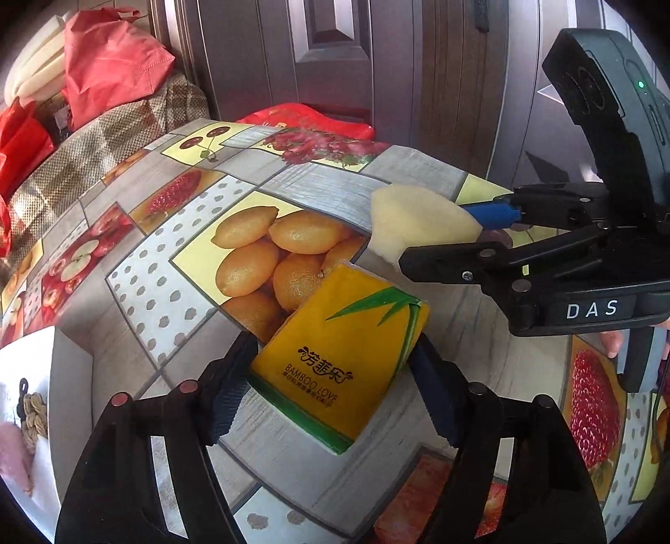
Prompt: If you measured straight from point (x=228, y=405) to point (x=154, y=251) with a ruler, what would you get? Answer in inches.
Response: The distance is about 6.6 inches.

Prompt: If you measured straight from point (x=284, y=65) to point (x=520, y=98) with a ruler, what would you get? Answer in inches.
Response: The distance is about 22.1 inches.

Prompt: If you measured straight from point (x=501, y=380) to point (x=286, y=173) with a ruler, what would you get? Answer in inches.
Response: The distance is about 9.3 inches.

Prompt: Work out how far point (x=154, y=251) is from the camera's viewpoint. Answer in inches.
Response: Point (x=154, y=251) sits about 7.1 inches away.

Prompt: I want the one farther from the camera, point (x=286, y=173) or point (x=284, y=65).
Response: Looks like point (x=284, y=65).

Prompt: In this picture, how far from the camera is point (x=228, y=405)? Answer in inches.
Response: About 3.0 inches.

